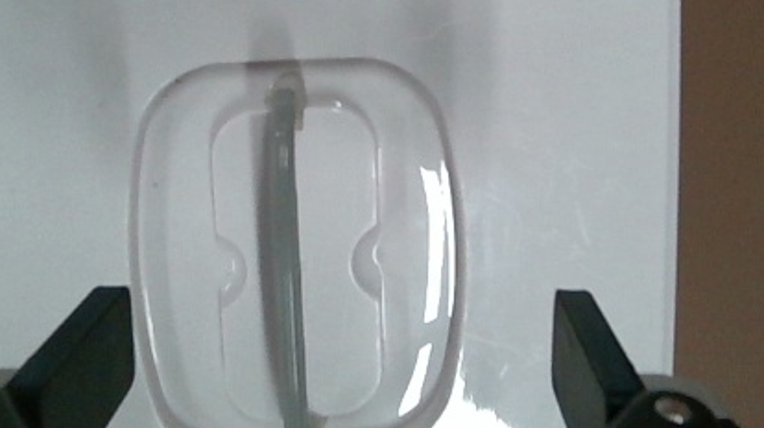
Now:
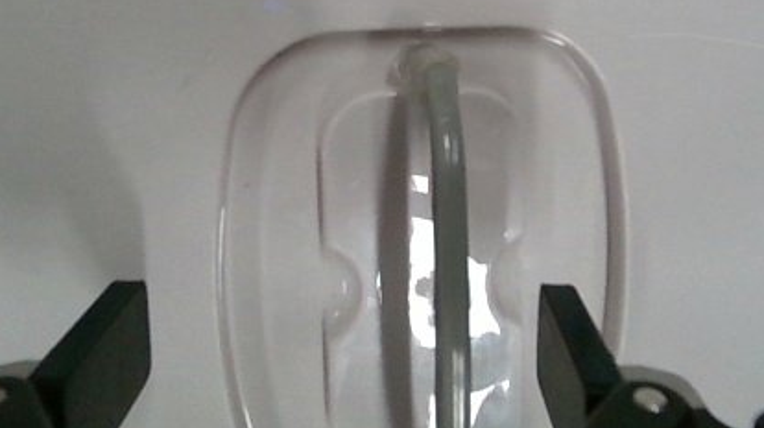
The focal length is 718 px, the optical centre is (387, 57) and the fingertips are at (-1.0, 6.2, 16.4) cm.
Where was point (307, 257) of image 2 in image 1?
[204, 242]
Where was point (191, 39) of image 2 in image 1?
[105, 70]
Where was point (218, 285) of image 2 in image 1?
[133, 262]
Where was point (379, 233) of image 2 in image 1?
[258, 223]
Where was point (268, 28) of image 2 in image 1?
[166, 61]
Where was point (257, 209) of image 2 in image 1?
[163, 203]
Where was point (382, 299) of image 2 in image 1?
[262, 276]
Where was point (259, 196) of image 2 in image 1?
[164, 193]
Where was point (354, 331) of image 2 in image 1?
[242, 302]
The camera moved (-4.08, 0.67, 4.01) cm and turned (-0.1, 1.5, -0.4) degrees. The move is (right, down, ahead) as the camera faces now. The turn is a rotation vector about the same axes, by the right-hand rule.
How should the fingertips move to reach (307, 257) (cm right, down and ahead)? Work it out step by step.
Match in image 1: (204, 242)
Lens distortion: small
With the camera's turn undone = (204, 242) rotated by (0.1, -1.5, 0.4) degrees = (183, 241)
Shift in x = 183 − 307 = -124 px
Pixels from centre = 183 − 387 = -204 px
Depth = (focal length × move right − pixels from centre × move ahead) ÷ shift = (718 × (-4.08) − (-204) × 4.01) ÷ (-124) = (-2929.44 − (-818.04)) ÷ (-124) = -2111.4 ÷ (-124) = 17.0 cm
Right of the camera = (x − centre x) × depth ÷ focal length = (307 − 387) × 17.0 ÷ 718 = -1.9 cm
Down from the camera = (y − centre y) × depth ÷ focal length = (257 − 57) × 17.0 ÷ 718 = 4.7 cm
From the fingertips = (right, down, depth) − fingertips = (-1.9, 4.7, 17.0) − (-1.0, 6.2, 16.4) = (-0.9, -1.5, 0.6) cm
If I closed now, would that point be between the fingertips? maybe
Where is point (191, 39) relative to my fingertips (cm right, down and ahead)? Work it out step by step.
Match in image 1: (105, 70)
Lens distortion: small
With the camera's turn undone = (105, 70) rotated by (0.1, -1.5, 0.4) degrees = (83, 67)
Shift in x = 83 − 191 = -108 px
Pixels from centre = 83 − 387 = -304 px
Depth = (focal length × move right − pixels from centre × move ahead) ÷ shift = (718 × (-4.08) − (-304) × 4.01) ÷ (-108) = (-2929.44 − (-1219.04)) ÷ (-108) = -1710.4 ÷ (-108) = 15.8 cm
Right of the camera = (x − centre x) × depth ÷ focal length = (191 − 387) × 15.8 ÷ 718 = -4.3 cm
Down from the camera = (y − centre y) × depth ÷ focal length = (39 − 57) × 15.8 ÷ 718 = -0.4 cm
From the fingertips = (right, down, depth) − fingertips = (-4.3, -0.4, 15.8) − (-1.0, 6.2, 16.4) = (-3.3, -6.6, -0.6) cm
If I closed now, would that point be between the fingertips? no
